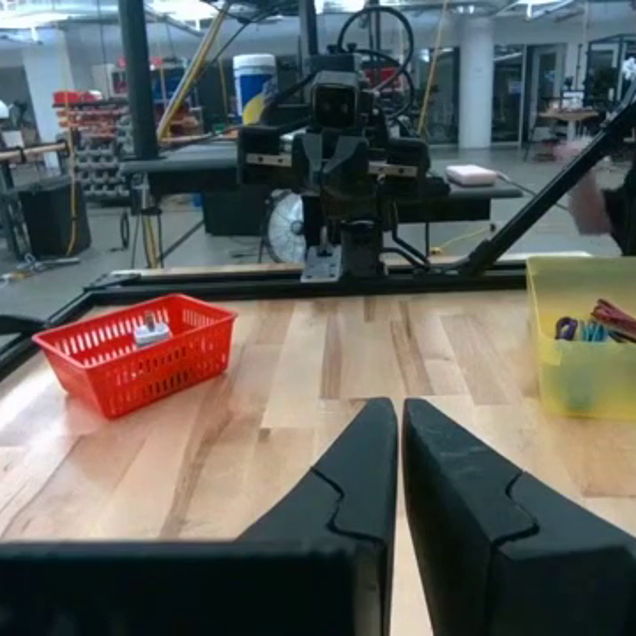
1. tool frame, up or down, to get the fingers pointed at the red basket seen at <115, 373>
Down.
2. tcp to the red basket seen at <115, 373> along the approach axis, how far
321 millimeters.
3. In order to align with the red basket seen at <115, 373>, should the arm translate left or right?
Left.
